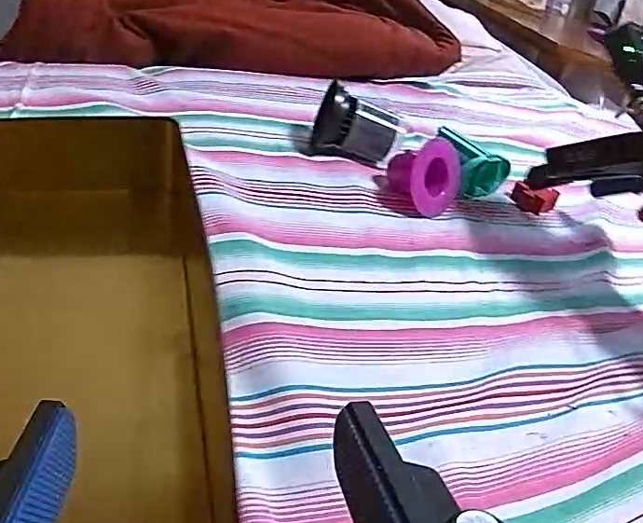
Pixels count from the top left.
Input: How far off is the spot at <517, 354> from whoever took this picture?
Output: roughly 29.8 centimetres
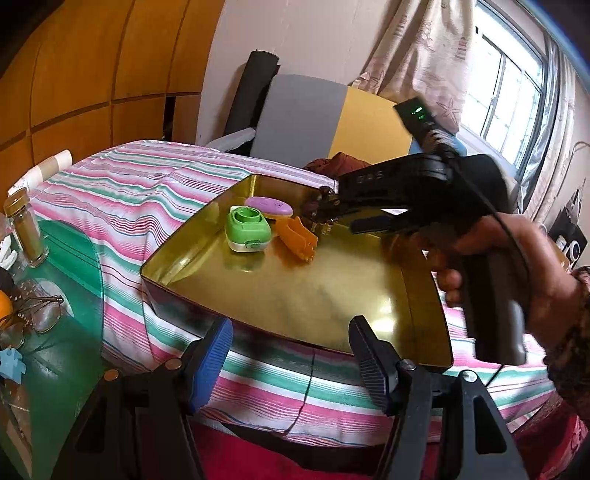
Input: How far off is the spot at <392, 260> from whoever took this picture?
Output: roughly 32.8 centimetres
